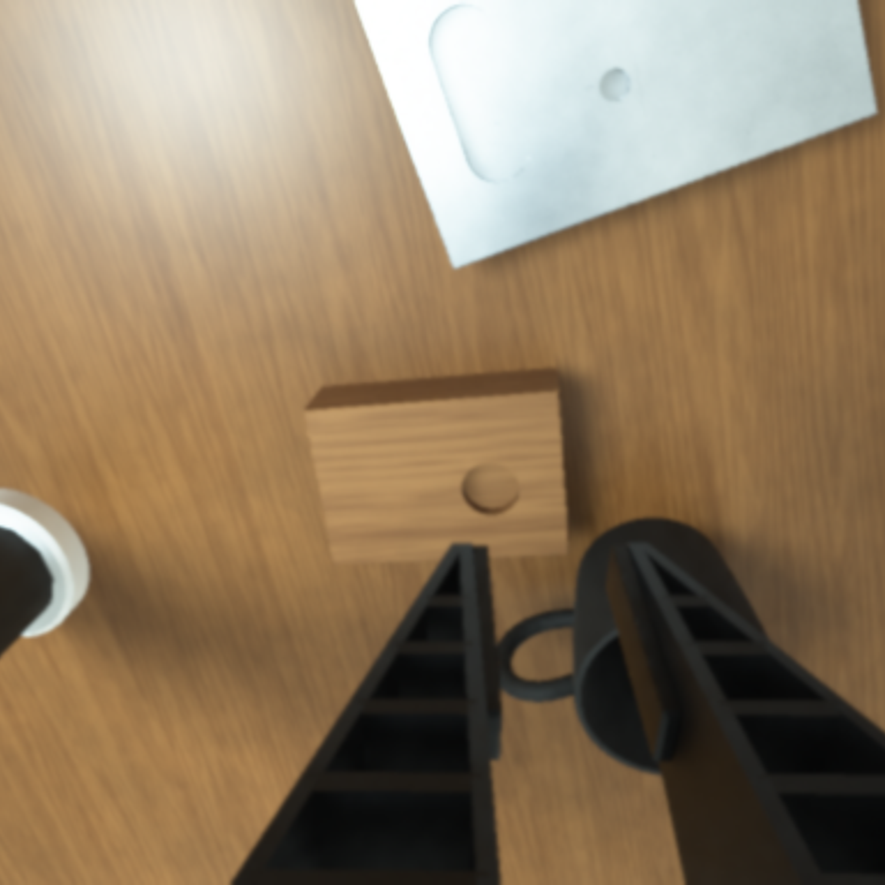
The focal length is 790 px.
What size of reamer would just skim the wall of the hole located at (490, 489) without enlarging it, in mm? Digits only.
27
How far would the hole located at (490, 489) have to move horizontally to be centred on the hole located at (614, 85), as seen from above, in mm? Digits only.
179
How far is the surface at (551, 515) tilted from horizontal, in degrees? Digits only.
0
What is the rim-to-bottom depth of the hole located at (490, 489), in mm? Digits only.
8
